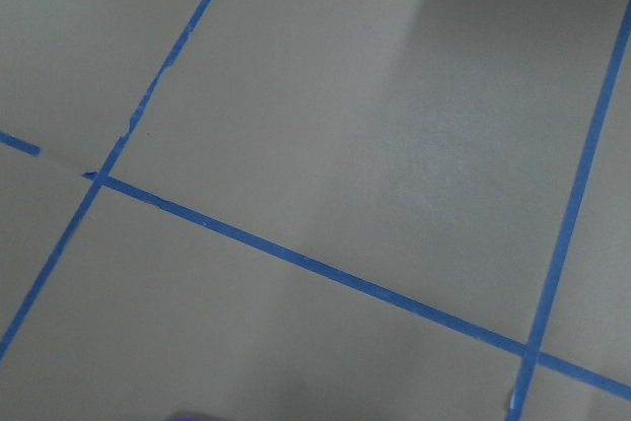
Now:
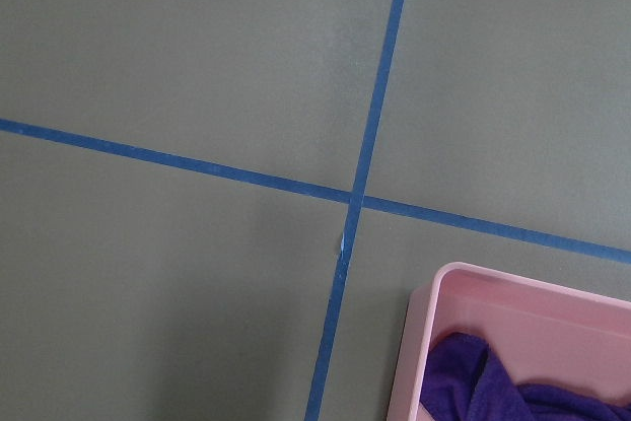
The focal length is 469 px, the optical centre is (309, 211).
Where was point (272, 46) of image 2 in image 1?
[454, 177]
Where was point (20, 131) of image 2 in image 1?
[202, 224]
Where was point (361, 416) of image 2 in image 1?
out of view
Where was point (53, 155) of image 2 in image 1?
[229, 253]
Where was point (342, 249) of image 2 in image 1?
[511, 406]
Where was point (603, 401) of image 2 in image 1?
out of view
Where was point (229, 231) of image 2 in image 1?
[392, 363]
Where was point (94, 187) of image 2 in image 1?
[264, 291]
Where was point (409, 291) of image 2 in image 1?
out of view
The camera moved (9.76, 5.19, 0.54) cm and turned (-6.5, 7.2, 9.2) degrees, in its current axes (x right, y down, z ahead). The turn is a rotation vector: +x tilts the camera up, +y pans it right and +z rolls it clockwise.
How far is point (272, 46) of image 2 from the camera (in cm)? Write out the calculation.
In image 1: (454, 177)
Lens distortion: small
Corrected for the turn = (454, 177) rotated by (6.5, -7.2, -9.2) degrees = (382, 107)
Parallax in x = 382 - 272 = 110 px
Pixels from centre = 382 - 309 = 73 px
Depth = (focal length · move right - pixels from centre · move ahead) / parallax = (469 · 9.76 - 73 · 0.54) / 110 = (4577.44 - 39.42) / 110 = 4538.02 / 110 = 41.3 cm
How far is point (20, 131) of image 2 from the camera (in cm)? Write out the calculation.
In image 1: (202, 224)
Lens distortion: small
Corrected for the turn = (202, 224) rotated by (6.5, -7.2, -9.2) degrees = (137, 193)
Parallax in x = 137 - 20 = 117 px
Pixels from centre = 137 - 309 = -172 px
Depth = (focal length · move right - pixels from centre · move ahead) / parallax = (469 · 9.76 - (-172) · 0.54) / 117 = (4577.44 - (-92.88)) / 117 = 4670.32 / 117 = 39.9 cm
